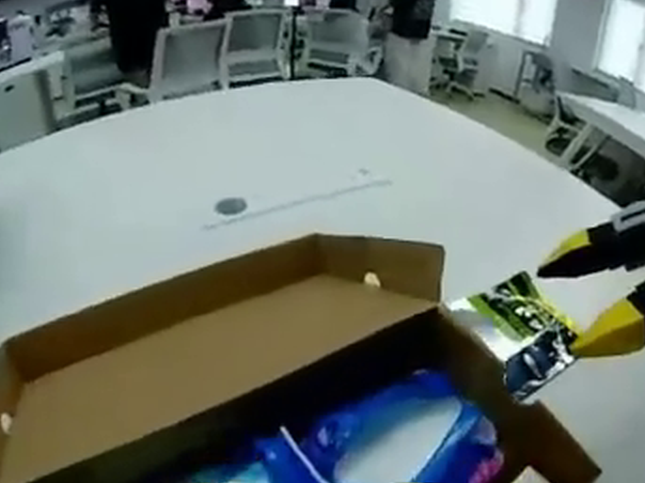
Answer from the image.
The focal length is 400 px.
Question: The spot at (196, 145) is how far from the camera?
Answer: 66.0 cm.

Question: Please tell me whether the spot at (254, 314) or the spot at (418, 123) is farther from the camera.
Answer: The spot at (418, 123).

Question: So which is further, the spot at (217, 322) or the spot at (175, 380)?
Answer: The spot at (217, 322).

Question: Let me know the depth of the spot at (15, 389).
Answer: 21.6 cm.

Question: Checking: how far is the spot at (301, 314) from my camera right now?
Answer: 28.1 cm.

